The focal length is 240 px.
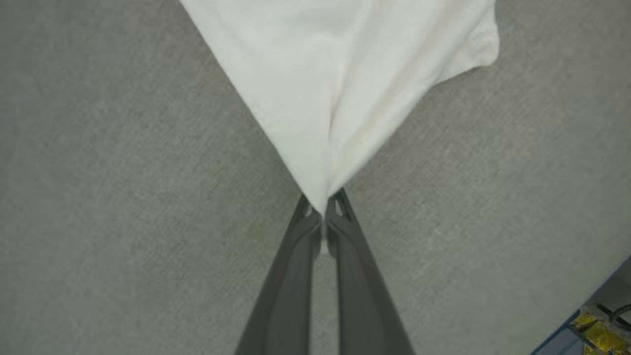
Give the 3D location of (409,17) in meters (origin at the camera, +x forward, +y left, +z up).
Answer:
(0.112, -0.044, 0.072)

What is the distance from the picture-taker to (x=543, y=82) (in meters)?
0.121

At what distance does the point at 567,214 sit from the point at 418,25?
0.438ft

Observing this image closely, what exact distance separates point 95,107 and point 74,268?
9.4 cm

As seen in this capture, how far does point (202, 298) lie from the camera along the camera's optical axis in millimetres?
136

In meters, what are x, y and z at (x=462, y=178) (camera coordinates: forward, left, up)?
(0.127, -0.077, -0.005)

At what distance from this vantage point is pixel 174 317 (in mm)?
137

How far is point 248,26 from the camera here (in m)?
0.115

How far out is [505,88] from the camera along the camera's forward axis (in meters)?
0.121

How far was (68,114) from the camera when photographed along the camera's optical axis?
0.125 metres

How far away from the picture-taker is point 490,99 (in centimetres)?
12.1

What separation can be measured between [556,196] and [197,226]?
202mm

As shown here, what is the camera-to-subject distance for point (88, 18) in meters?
0.120

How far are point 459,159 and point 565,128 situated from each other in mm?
61

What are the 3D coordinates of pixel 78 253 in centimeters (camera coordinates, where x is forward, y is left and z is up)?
(13.2, 13.7, -4.8)

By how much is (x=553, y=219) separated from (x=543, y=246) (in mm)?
17

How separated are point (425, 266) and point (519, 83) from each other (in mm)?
108

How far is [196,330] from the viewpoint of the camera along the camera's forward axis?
138 mm
